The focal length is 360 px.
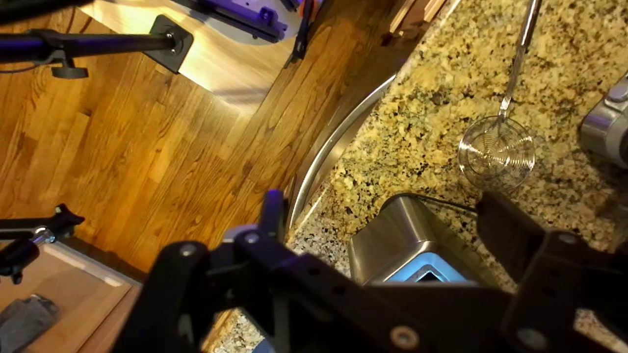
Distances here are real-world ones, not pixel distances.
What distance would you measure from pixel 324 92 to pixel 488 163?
1.026 meters

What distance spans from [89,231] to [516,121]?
6.850ft

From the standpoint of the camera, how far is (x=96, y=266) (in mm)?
1877

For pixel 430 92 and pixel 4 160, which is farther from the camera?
pixel 4 160

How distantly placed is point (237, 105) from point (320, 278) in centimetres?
70.9

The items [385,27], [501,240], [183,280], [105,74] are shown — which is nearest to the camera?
[183,280]

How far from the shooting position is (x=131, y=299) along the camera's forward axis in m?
1.838

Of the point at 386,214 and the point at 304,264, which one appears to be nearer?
the point at 304,264

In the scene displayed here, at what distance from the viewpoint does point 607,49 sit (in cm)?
63.4

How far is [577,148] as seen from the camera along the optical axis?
69.7 centimetres

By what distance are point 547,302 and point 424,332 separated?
3.2 cm

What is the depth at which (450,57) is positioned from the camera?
2.130ft

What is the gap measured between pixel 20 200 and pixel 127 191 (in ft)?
1.930

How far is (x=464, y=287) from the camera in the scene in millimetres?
97

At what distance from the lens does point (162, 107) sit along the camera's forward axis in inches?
66.17

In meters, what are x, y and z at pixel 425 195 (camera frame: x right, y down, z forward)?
(0.225, 0.038, 0.743)

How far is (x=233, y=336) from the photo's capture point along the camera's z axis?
90.1 cm

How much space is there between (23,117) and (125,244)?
2.588ft

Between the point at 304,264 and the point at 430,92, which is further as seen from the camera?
the point at 430,92

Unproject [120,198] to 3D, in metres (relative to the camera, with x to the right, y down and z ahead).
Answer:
(-1.015, 0.112, 1.869)

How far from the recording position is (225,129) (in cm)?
170.6

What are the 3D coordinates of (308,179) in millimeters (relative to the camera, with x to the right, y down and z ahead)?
(-18, 5, 851)

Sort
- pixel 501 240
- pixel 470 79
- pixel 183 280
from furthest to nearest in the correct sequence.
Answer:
pixel 470 79, pixel 501 240, pixel 183 280
